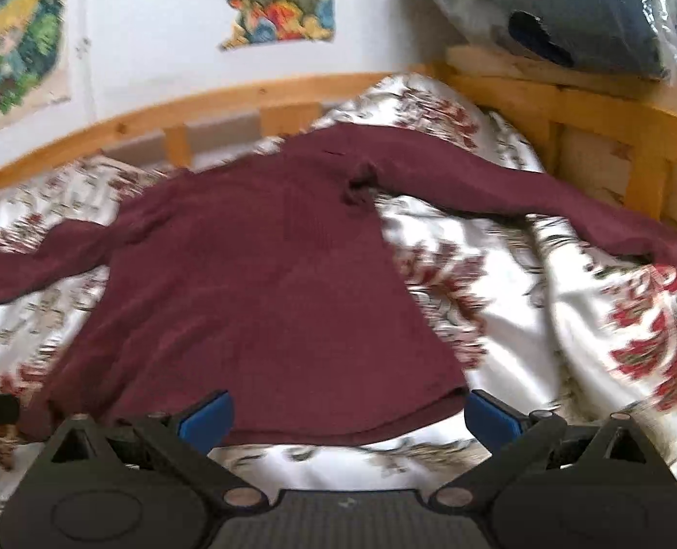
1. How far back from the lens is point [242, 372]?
25 centimetres
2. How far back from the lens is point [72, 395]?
19 centimetres
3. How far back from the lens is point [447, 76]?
64 centimetres
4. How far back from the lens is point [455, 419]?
19 centimetres
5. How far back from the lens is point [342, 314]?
29 centimetres
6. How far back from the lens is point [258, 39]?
62 centimetres
